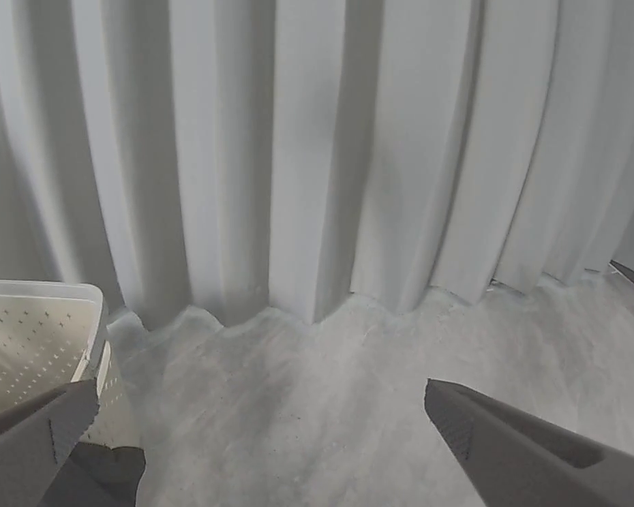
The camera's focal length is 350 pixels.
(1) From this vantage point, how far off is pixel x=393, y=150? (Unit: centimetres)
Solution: approx. 76.1 cm
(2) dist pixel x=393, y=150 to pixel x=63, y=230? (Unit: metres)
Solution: approx. 0.744 m
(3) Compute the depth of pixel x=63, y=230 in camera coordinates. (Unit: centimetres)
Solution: approx. 64.2 cm
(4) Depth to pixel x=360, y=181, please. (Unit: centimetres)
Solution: approx. 79.4 cm
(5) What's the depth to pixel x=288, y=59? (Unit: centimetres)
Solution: approx. 61.1 cm
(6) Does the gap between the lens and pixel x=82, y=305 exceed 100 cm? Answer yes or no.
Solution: no
